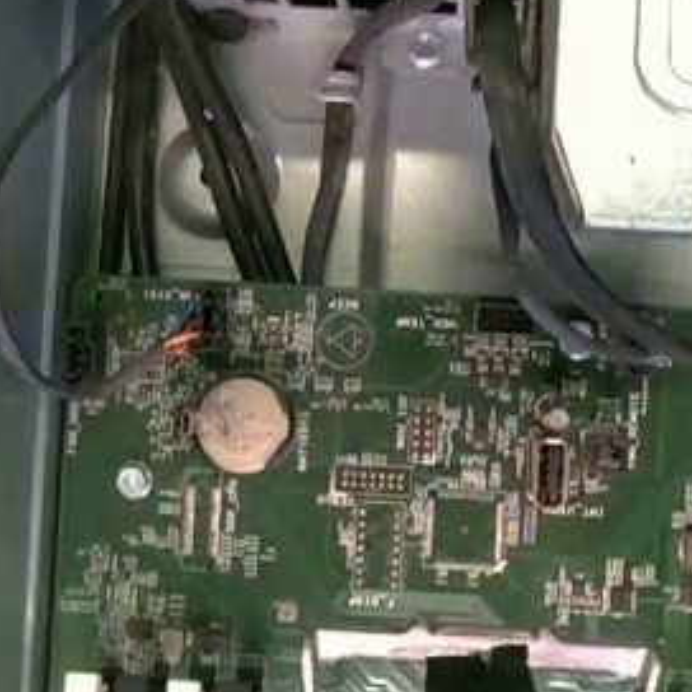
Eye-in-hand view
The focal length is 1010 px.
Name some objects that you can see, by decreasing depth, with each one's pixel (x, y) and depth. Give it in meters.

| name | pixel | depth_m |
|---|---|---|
| black cable | [146, 82] | 0.235 |
| black cable | [113, 253] | 0.231 |
| black cable | [237, 232] | 0.230 |
| black cable | [563, 337] | 0.166 |

